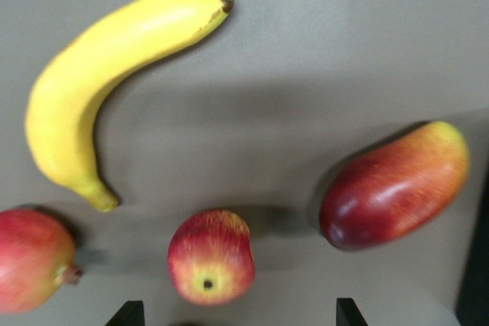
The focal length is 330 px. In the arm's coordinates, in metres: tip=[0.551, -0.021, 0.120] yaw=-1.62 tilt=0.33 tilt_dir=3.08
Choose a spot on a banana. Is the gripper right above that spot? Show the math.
Banana: pixel (175, 16)
Spot straight below the gripper: (250, 199)
Offset right in the image ~ -0.039 m
Offset up in the image ~ 0.137 m
Image right, in the arm's axes = (cos(yaw), sin(yaw)) = (cos(-1.62), sin(-1.62)) = (-0.049, -0.999)
Image up, in the arm's axes = (-sin(yaw), cos(yaw)) = (0.999, -0.049)
Move = offset right * image right + offset up * image up = -0.039 * (-0.049, -0.999) + 0.137 * (0.999, -0.049) = (0.139, 0.032) m
Goal = tip + move = (0.551, -0.021) + (0.139, 0.032) = (0.690, 0.011) m
Length of the move = sqrt(0.139**2 + 0.032**2) = 0.143 m
Lined up (within 0.02 m)? 0.143 >= 0.02, so no
